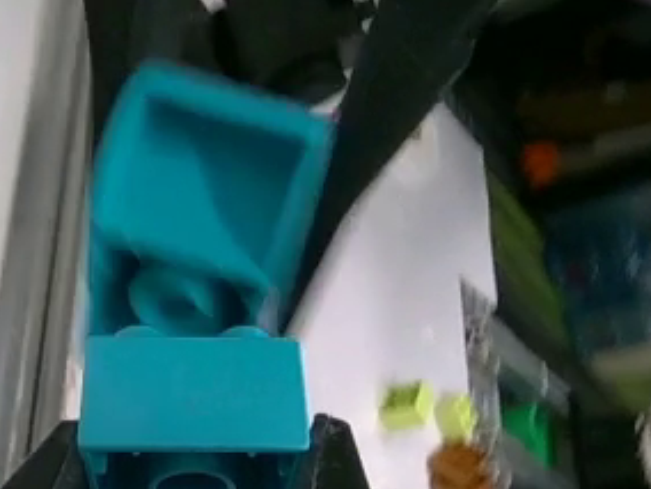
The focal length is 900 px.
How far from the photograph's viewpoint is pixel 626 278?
4.262 meters

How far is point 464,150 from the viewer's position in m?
1.060

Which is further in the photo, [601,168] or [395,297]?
[601,168]

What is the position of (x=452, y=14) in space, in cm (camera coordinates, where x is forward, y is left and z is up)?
(14.7, -1.9, 3.5)

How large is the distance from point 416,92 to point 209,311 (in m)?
0.049

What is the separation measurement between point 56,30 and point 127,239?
39.1cm

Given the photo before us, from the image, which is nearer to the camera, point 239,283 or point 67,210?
point 239,283

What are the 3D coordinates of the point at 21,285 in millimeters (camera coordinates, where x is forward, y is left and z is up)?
(419, 146, -19)

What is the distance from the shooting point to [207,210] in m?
0.151

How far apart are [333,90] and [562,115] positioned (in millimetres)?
4073

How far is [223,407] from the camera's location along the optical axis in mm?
128

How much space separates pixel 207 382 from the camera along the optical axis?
13.0 centimetres

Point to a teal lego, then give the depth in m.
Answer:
[193, 446], 0.124 m

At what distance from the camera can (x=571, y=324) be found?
4.360 metres

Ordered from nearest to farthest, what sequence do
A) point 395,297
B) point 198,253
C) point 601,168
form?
point 198,253
point 395,297
point 601,168

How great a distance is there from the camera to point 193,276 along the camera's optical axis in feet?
0.488

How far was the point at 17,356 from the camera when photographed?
1.319 ft

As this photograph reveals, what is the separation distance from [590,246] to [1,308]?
4199 mm
